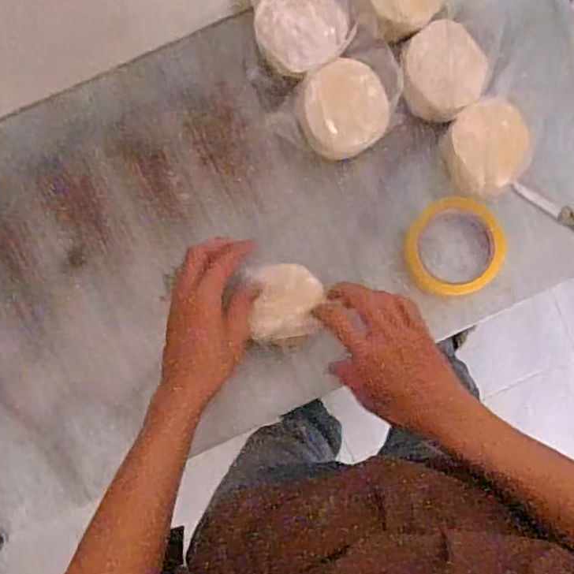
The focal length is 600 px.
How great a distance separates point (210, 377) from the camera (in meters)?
0.507

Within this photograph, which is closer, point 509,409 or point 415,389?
point 415,389

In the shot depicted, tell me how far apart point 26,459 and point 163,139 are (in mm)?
358

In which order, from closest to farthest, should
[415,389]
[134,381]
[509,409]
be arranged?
1. [415,389]
2. [134,381]
3. [509,409]

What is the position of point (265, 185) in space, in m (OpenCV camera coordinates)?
(-0.021, -0.102, 0.648)

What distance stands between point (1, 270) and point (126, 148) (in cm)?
17.9

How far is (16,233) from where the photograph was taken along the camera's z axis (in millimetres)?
640

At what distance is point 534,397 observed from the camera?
4.885 feet

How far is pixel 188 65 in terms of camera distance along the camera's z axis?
637mm

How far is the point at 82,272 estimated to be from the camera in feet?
2.113

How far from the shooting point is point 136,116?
64.0cm

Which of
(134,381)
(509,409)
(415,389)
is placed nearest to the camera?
(415,389)

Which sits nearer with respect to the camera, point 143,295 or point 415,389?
point 415,389

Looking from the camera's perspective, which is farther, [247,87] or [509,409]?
[509,409]

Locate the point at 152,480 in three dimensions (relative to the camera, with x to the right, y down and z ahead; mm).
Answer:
(-103, 150, 450)

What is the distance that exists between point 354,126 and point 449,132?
94mm

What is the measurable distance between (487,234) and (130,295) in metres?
0.379

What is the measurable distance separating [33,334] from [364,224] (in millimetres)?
365

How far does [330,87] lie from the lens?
23.92 inches

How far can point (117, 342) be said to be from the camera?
63.5 centimetres

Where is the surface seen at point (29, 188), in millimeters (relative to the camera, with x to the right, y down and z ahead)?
(-259, -95, 640)

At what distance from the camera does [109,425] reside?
0.623 meters

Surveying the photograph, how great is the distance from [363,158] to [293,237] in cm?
10.8
